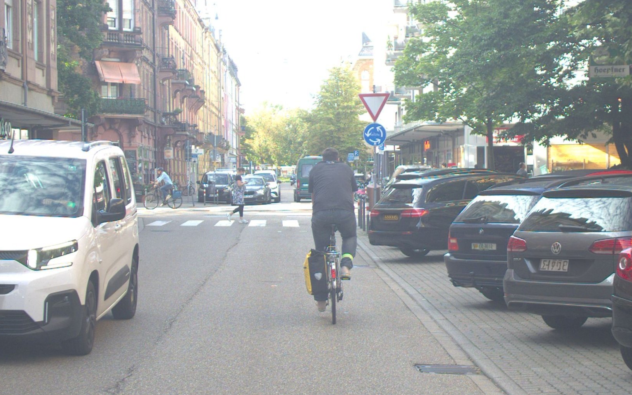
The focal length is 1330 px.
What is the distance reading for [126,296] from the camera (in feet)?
40.7

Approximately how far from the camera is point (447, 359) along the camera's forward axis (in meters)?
11.4

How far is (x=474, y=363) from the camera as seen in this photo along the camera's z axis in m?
11.2

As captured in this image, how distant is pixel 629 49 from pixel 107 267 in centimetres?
2371

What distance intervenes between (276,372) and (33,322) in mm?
1928

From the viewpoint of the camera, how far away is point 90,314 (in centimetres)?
1060

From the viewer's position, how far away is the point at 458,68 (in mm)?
35685

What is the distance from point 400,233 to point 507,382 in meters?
13.0

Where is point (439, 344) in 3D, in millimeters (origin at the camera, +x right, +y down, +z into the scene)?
(1134, 1340, 12196)

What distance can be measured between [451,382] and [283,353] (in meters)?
1.83

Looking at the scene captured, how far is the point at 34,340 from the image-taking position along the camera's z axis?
34.0ft

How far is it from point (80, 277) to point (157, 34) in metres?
67.3

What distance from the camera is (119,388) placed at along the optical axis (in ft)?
31.4

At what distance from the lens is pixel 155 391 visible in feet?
30.7

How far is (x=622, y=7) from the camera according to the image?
28.0 meters

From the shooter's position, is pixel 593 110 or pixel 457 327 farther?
pixel 593 110

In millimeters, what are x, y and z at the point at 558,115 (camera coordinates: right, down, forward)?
(5947, -1997, 32642)

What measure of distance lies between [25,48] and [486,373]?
3145 cm

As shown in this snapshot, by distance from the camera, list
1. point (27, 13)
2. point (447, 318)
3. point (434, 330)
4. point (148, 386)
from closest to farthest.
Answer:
1. point (148, 386)
2. point (434, 330)
3. point (447, 318)
4. point (27, 13)

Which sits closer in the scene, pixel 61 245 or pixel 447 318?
pixel 61 245

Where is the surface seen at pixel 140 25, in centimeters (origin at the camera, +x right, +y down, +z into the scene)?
(-914, -891, 6902)

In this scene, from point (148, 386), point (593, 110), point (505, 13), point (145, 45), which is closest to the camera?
point (148, 386)

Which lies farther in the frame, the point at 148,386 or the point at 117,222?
the point at 117,222
